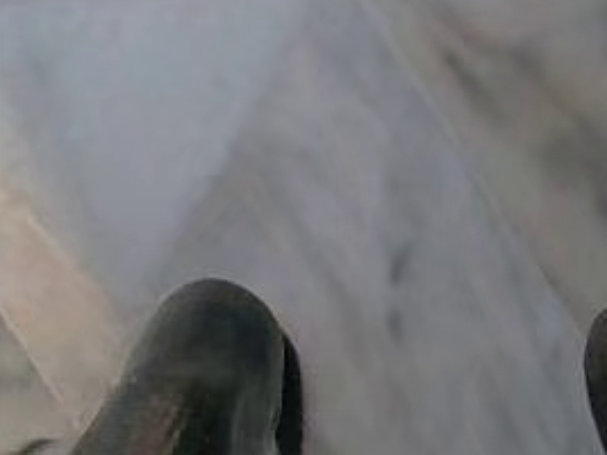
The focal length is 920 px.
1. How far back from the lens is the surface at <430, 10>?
Depth: 62.9 cm.
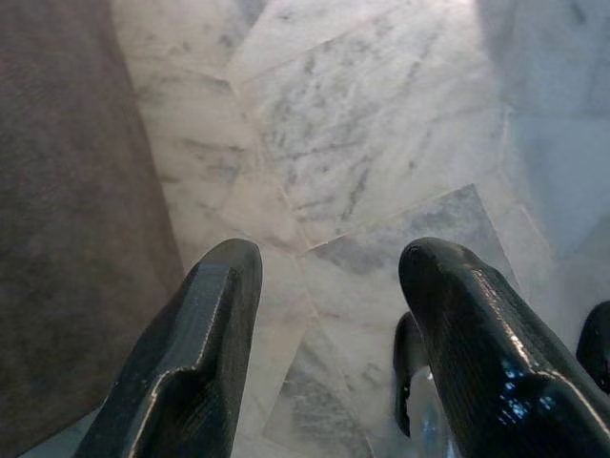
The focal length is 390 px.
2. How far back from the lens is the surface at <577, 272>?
Depth: 60.5 cm.
